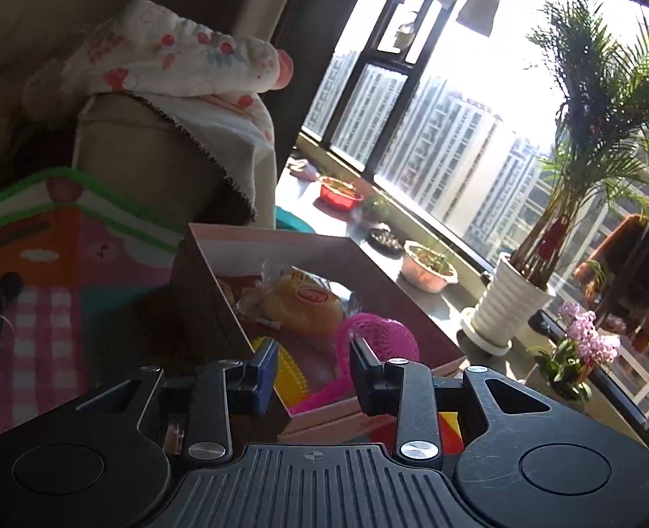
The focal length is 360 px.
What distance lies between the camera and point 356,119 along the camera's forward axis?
300.9 centimetres

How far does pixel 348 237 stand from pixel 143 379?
0.340 metres

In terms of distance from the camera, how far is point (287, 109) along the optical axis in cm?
97.3

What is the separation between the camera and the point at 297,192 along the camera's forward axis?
2.423 m

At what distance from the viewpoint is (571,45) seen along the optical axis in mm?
1255

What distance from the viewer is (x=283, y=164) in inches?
43.69

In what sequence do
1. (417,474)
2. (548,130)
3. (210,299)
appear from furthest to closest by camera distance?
(548,130), (210,299), (417,474)

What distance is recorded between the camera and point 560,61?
1.340 metres

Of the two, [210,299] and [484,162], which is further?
[484,162]

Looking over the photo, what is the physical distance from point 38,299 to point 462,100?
103.96 inches

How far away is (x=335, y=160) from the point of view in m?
2.976

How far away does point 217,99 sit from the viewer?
1.506ft

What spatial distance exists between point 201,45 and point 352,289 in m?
0.379

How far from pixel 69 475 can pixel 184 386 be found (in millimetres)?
46

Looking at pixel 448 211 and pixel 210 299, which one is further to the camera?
pixel 448 211

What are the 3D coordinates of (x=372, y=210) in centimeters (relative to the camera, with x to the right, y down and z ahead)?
(32.1, -35.4, 236.8)

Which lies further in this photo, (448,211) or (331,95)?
(331,95)

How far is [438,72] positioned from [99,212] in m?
2.682

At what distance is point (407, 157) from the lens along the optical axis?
8.654 ft

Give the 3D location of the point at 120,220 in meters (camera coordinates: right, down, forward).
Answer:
(-0.226, -0.048, 0.353)

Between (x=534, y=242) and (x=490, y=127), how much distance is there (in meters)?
1.036

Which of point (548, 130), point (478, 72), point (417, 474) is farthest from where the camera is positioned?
point (478, 72)

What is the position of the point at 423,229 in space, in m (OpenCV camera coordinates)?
(0.654, -0.227, 2.310)
